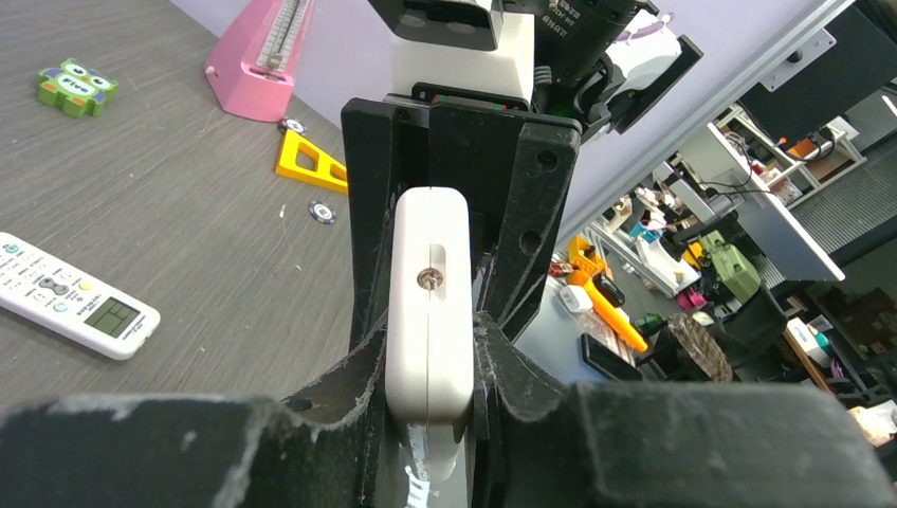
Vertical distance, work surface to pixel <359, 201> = 28.6 cm
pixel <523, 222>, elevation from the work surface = 32.8 cm
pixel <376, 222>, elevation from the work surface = 28.6 cm
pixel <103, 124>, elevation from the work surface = 0.0 cm
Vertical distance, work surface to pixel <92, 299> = 2.1 cm
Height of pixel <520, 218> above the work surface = 32.8 cm
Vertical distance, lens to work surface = 39.2 cm
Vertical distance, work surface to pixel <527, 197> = 33.5 cm
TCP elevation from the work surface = 30.4 cm
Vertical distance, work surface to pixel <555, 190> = 34.5 cm
